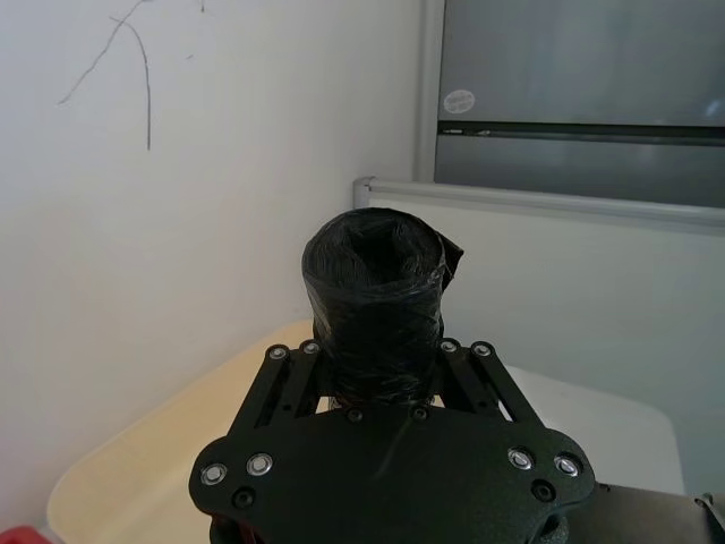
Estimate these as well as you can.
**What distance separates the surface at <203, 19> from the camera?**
Approximately 42.6 cm

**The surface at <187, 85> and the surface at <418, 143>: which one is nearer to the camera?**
The surface at <187, 85>

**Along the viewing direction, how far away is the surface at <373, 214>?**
Approximately 15.3 cm

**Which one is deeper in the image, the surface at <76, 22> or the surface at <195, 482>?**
The surface at <76, 22>

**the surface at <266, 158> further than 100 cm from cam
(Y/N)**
N

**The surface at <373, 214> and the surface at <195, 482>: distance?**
Approximately 9.5 cm

